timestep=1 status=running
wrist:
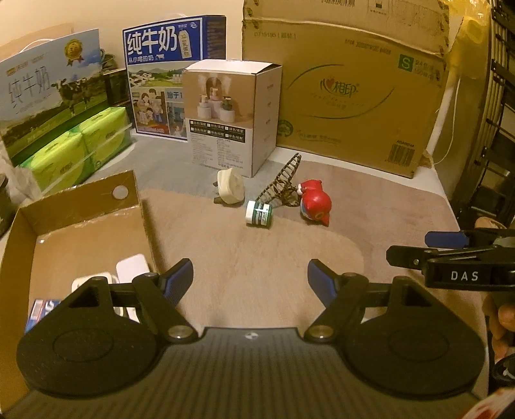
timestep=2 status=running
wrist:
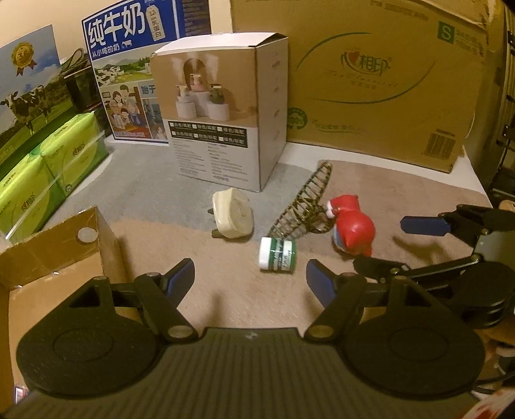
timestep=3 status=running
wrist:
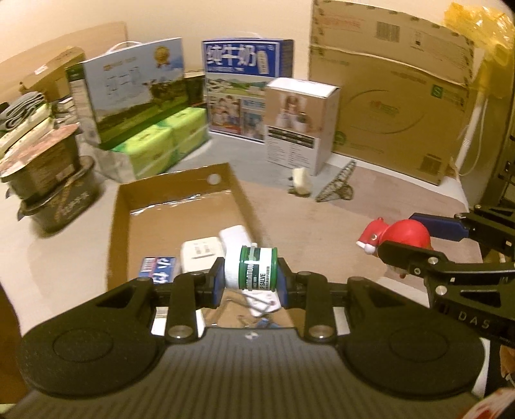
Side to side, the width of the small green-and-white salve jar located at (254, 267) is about 3.0cm.
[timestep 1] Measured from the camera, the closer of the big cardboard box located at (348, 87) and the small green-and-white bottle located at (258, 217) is the small green-and-white bottle.
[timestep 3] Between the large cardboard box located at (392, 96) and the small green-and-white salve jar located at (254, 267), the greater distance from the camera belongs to the large cardboard box.
